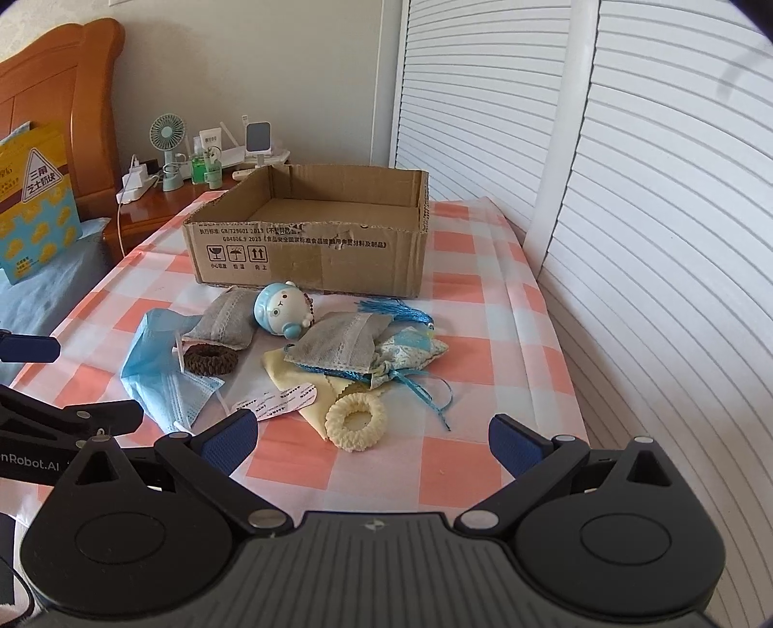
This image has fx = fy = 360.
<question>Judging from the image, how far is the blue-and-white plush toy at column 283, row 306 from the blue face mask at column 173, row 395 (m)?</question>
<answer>0.117 metres</answer>
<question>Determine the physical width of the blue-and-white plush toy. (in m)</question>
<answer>0.052 metres</answer>
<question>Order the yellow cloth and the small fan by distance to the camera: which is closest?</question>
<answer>the yellow cloth</answer>
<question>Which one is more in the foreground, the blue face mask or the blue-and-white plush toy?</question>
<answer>the blue face mask</answer>
